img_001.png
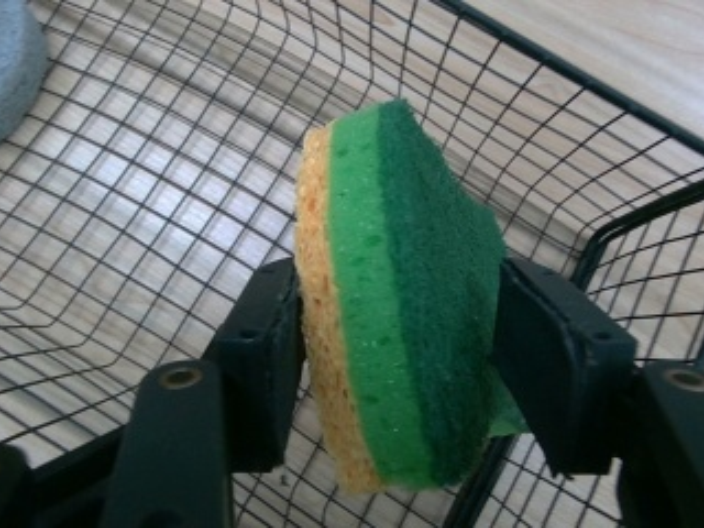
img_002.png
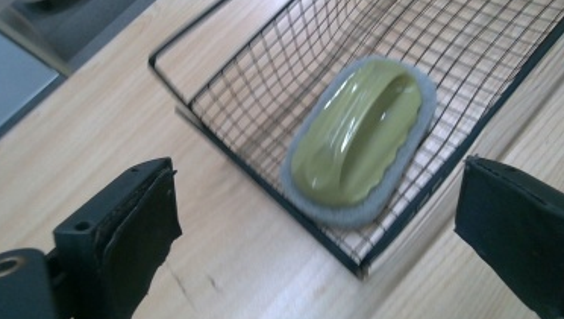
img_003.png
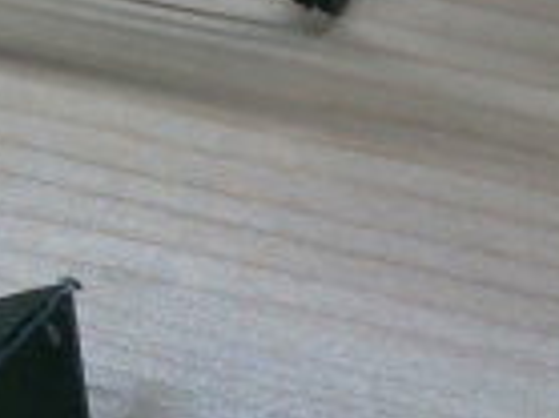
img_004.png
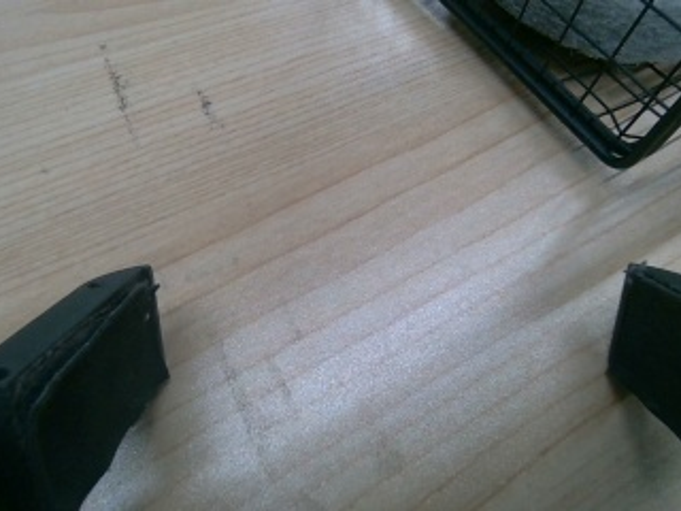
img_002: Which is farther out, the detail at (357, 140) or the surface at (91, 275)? the detail at (357, 140)
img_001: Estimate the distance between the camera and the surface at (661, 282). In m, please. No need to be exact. 0.19 m
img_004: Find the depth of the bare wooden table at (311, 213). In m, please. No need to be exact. 0.11 m
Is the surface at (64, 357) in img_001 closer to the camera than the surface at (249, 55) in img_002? yes
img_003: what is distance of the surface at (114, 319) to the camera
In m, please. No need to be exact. 0.11 m
